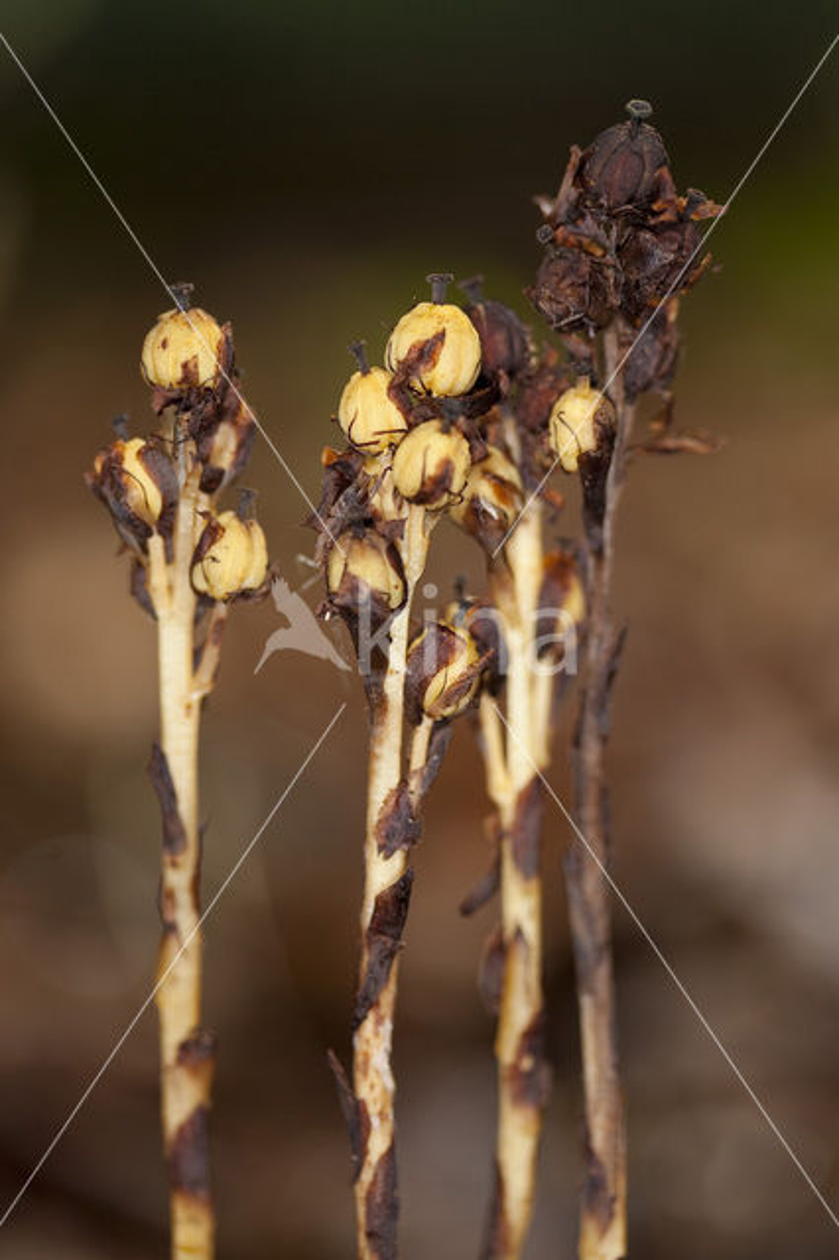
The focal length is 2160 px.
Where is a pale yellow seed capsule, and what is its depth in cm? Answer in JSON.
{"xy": [450, 353], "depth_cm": 16.3}
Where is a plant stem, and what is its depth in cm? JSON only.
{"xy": [516, 886], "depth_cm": 19.8}
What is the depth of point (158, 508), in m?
0.179
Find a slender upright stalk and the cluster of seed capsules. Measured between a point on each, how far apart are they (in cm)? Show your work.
Slender upright stalk: at (184, 881), depth ≈ 18.7 cm
Cluster of seed capsules: at (442, 473), depth ≈ 16.3 cm
Gap in the image plane ≈ 4.0 cm
Depth gap = 18.7 − 16.3 = 2.4 cm
Total distance = √(gap in the image plane² + depth gap²) = √(4.0² + 2.4²) = 4.7 cm
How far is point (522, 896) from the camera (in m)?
0.198
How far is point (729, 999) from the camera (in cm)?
24.6
